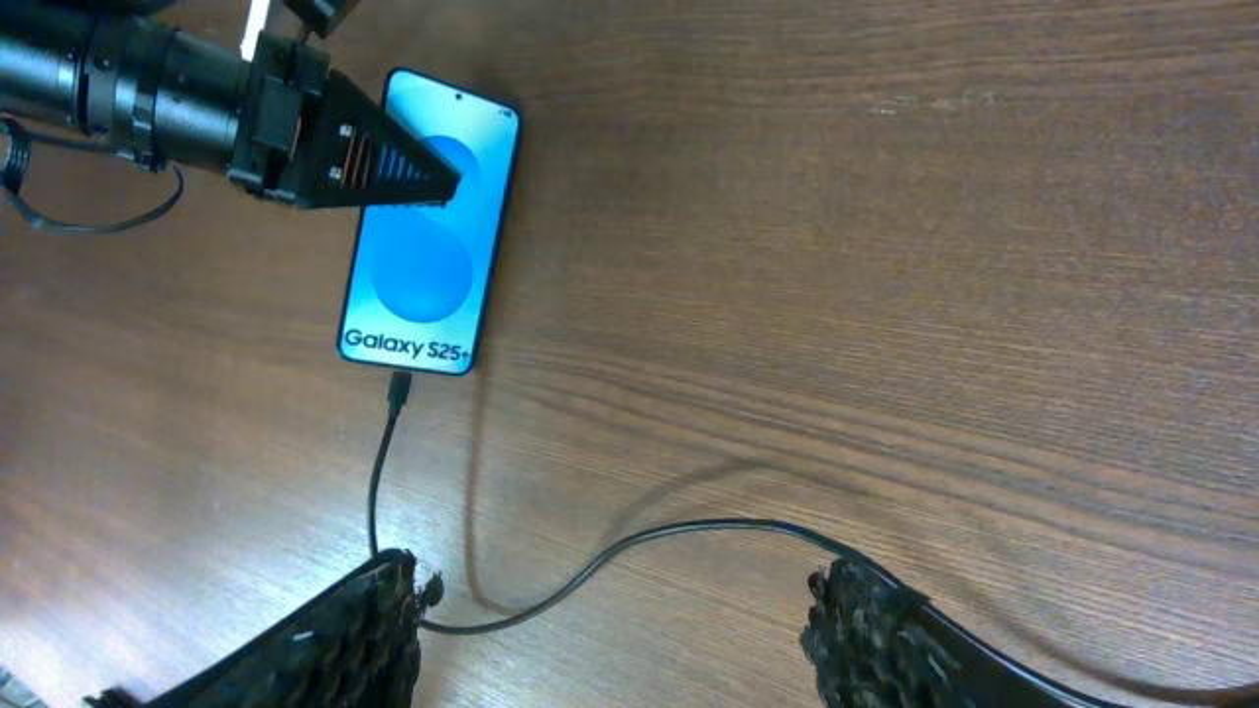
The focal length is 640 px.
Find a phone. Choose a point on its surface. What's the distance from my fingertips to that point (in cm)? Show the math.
Where the fingertips would meet: pixel (622, 586), depth ≈ 9.5 cm
Phone: pixel (421, 268), depth ≈ 36.2 cm
Ahead = object depth − fingertip depth = 36.2 − 9.5 = 26.7 cm
Right of the fingertips ≈ -11.4 cm
Down from the fingertips ≈ -8.2 cm
Distance = √(ahead² + right² + down²) = √(26.7² + (-11.4)² + (-8.2)²) = 30.2 cm
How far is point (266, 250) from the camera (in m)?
0.49
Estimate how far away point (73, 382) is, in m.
0.62
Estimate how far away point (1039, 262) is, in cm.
25.2
